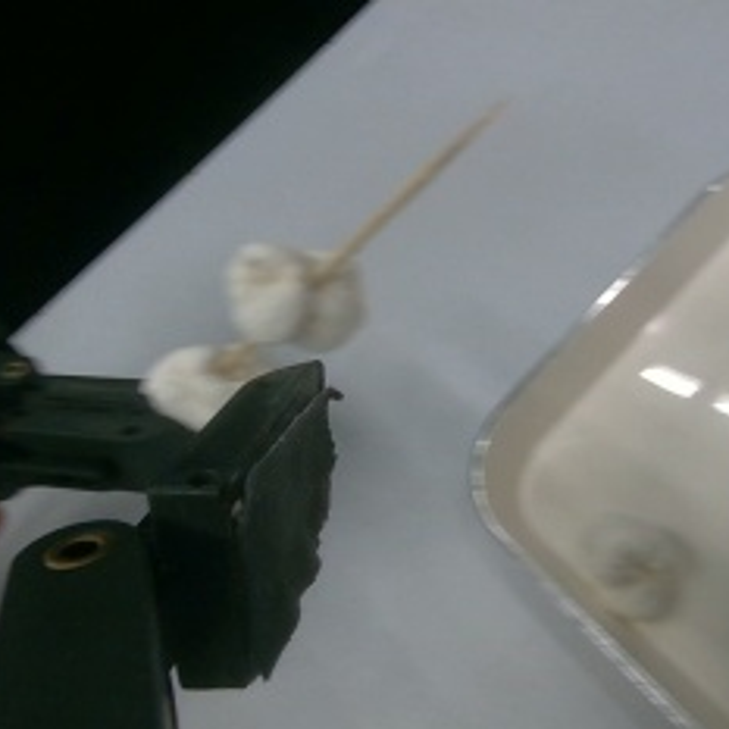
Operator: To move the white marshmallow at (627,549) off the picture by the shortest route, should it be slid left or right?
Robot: right
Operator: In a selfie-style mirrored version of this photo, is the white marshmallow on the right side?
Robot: no
